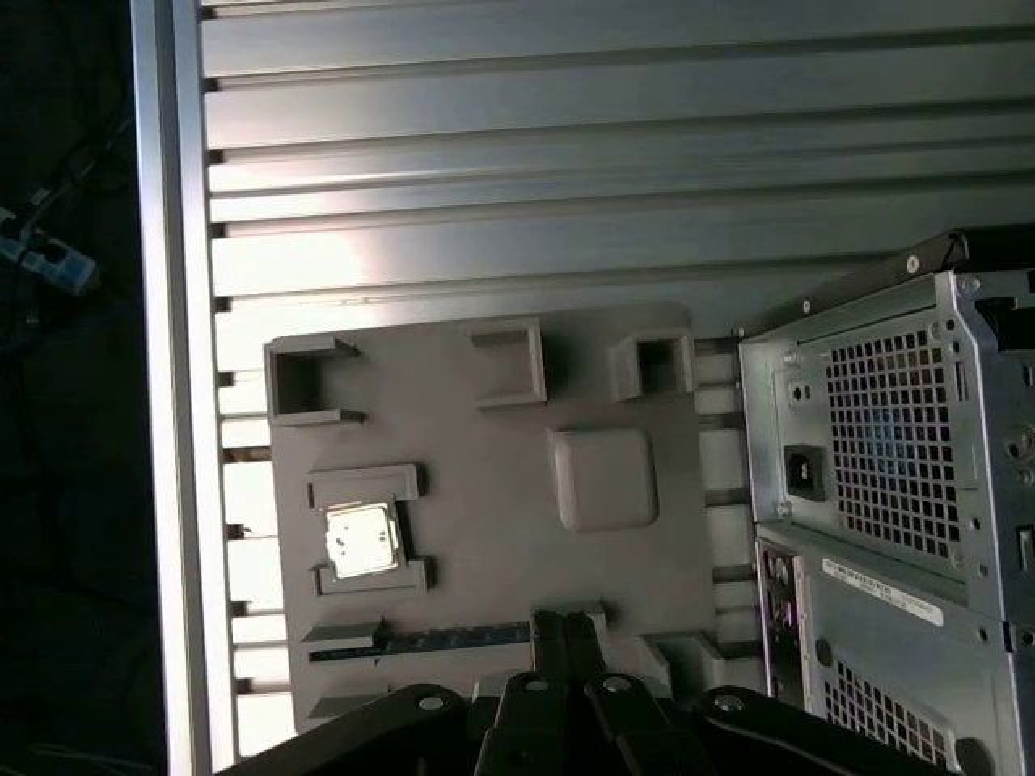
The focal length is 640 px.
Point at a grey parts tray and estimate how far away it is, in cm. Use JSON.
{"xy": [523, 448], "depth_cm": 32.7}
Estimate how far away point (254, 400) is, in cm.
33.4
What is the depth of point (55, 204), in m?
1.171
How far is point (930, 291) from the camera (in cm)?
18.9
